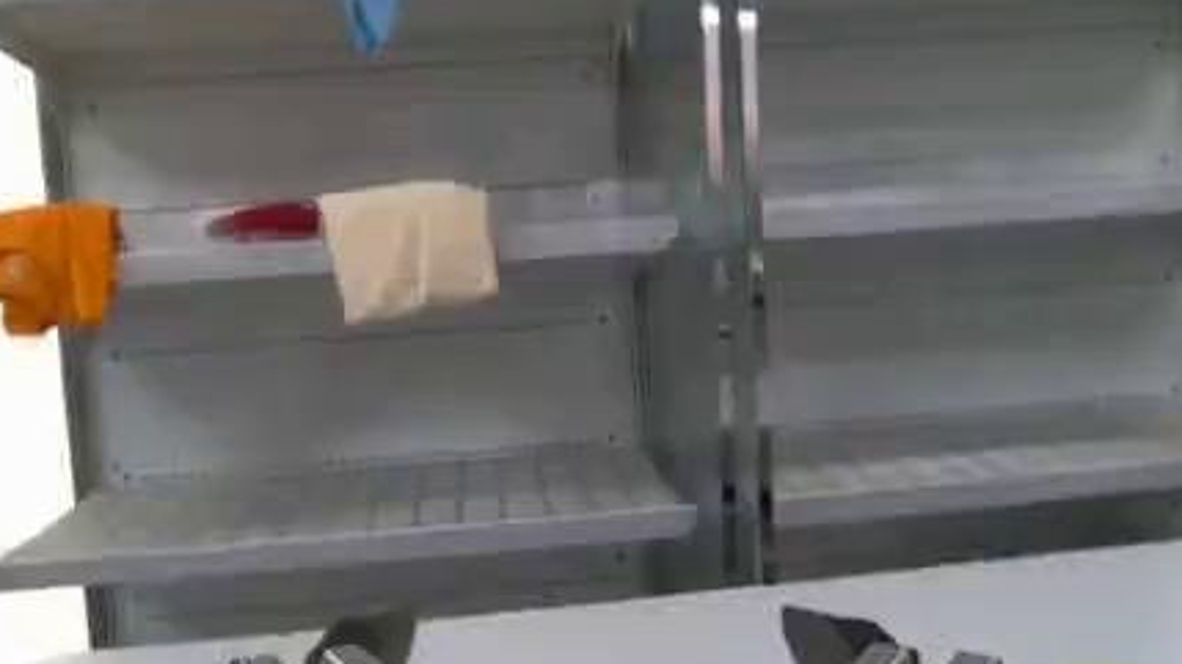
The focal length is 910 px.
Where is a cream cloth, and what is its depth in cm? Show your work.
Location: (409, 249)
Endpoints: (333, 260), (494, 236)
Size in pixels = √((494 − 333)² + (260 − 236)²) = 163 px
Actual size ≈ 19.4 cm
Depth = focal length × actual size ÷ size in pixels = 910 × 19.4 ÷ 163 = 108.3 cm
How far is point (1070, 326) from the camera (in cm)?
154.7
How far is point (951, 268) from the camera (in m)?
1.520
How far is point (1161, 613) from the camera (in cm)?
59.8
